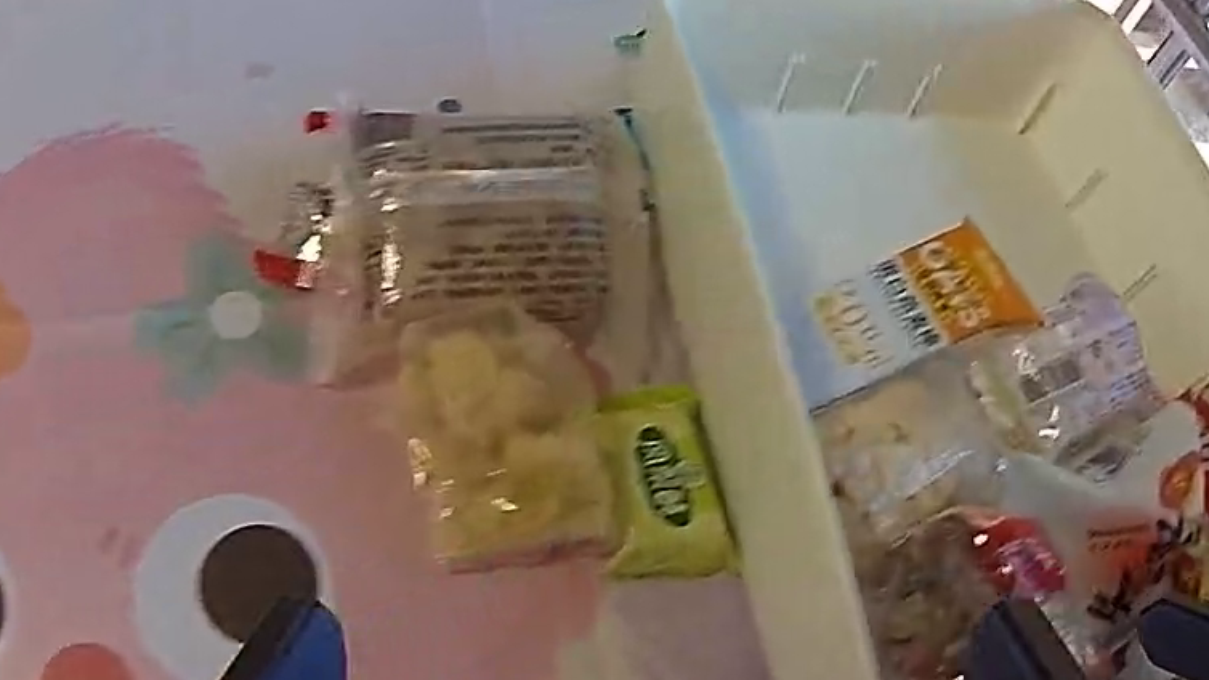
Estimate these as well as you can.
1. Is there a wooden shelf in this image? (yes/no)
no
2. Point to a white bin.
<908, 24>
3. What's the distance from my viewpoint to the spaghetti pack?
no spaghetti pack in this image
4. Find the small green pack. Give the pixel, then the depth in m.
<664, 481>, 0.336 m
